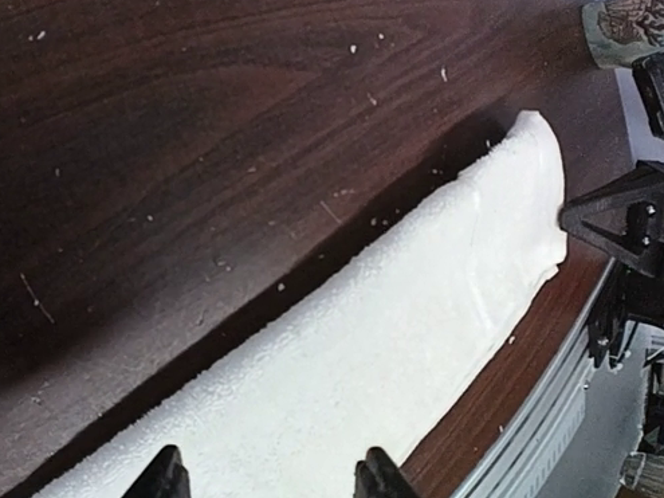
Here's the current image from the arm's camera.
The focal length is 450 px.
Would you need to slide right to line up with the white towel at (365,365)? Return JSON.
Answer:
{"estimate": true}
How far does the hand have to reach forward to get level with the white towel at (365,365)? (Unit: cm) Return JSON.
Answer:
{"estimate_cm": 8}
